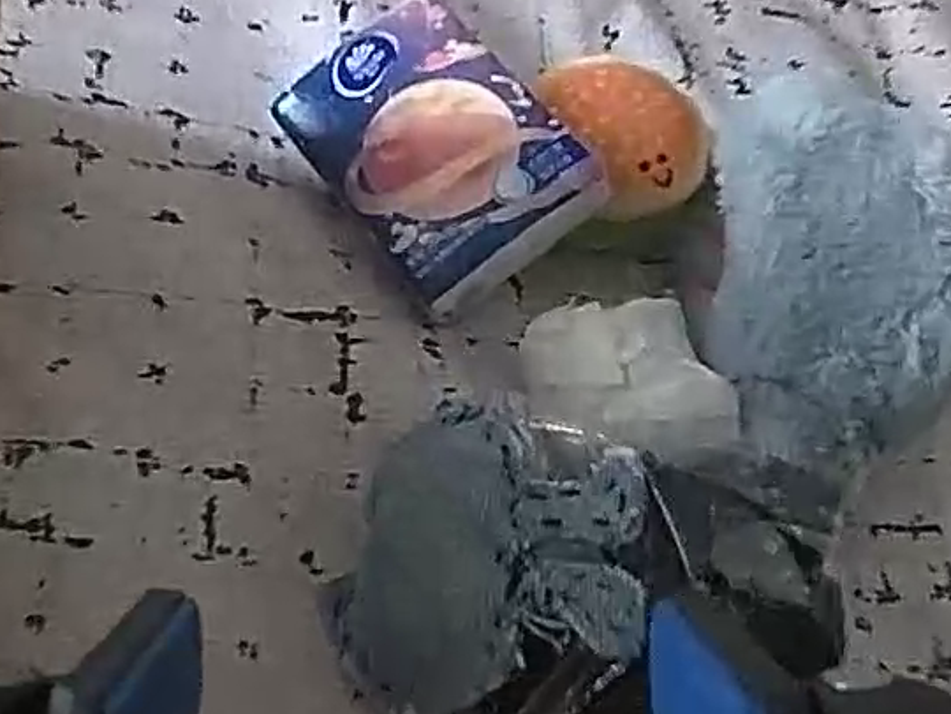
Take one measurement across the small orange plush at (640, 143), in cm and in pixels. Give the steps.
True size ≈ 4.6 cm
Opposite edges: (592, 54), (676, 209)
Size in pixels = √((676 − 592)² + (209 − 54)²) = 176 px
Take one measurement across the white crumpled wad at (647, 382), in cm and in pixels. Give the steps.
True size ≈ 4.2 cm
Opposite edges: (523, 393), (718, 376)
Size in pixels = √((718 − 523)² + (393 − 376)²) = 196 px
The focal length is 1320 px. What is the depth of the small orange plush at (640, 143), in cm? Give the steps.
Depth = focal length × true size ÷ size in pixels = 1320 × 4.6 ÷ 176 = 34.5 cm
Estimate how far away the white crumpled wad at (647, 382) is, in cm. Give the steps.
Depth = focal length × true size ÷ size in pixels = 1320 × 4.2 ÷ 196 = 28.3 cm
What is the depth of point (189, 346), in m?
0.281
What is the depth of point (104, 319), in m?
0.279
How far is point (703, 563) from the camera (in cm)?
23.2
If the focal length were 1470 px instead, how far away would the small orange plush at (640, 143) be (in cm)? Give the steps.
Depth = focal length × true size ÷ size in pixels = 1470 × 4.6 ÷ 176 = 38.4 cm
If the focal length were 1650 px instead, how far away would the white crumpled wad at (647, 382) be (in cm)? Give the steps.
Depth = focal length × true size ÷ size in pixels = 1650 × 4.2 ÷ 196 = 35.4 cm
